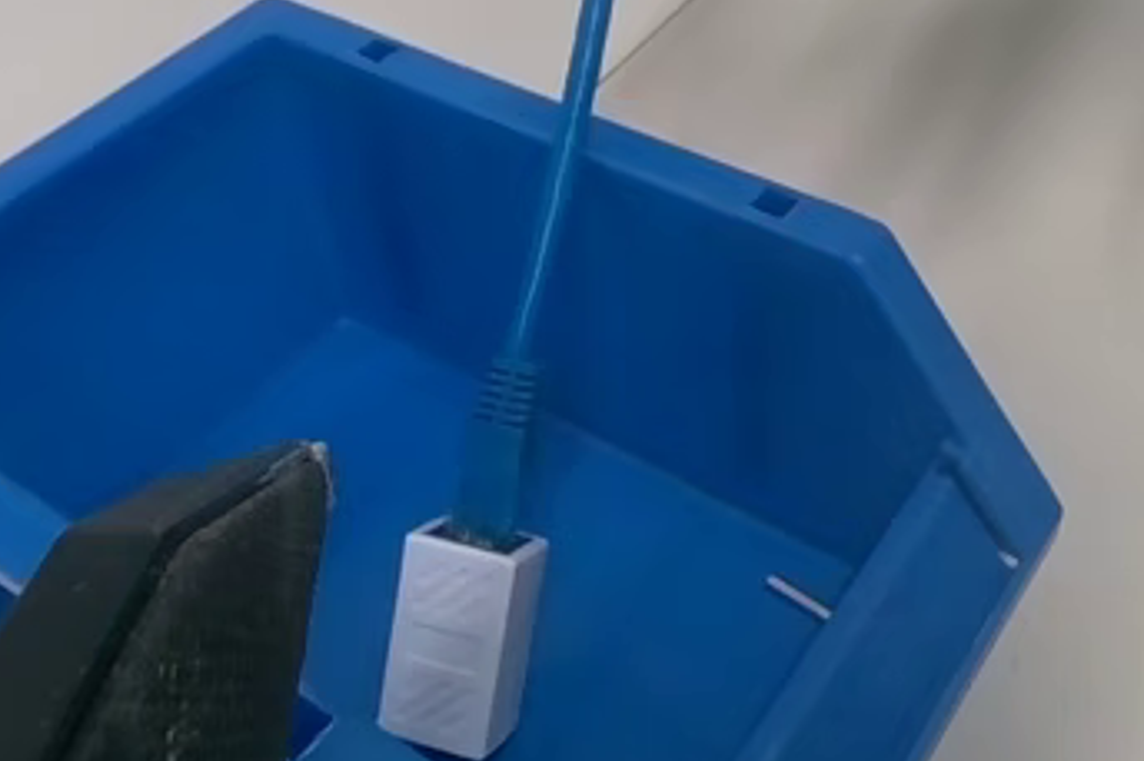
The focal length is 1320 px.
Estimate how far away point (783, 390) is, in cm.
21.8
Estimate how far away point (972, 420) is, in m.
0.200
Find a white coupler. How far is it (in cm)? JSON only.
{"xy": [457, 636], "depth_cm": 21.3}
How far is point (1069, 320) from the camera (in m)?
0.290
